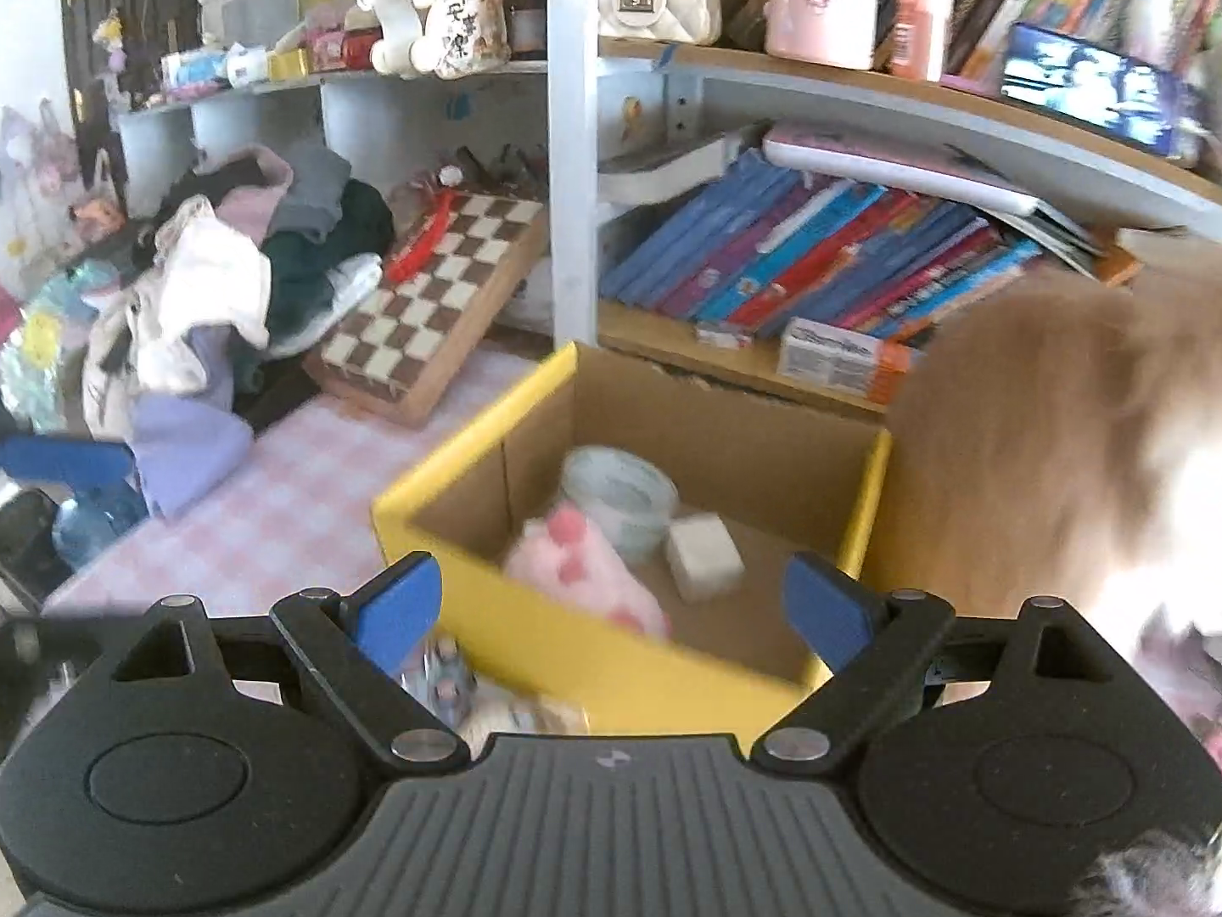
pixel of the white block: <703, 554>
pink plush pixel: <589, 567>
tape roll (x, y): <623, 495>
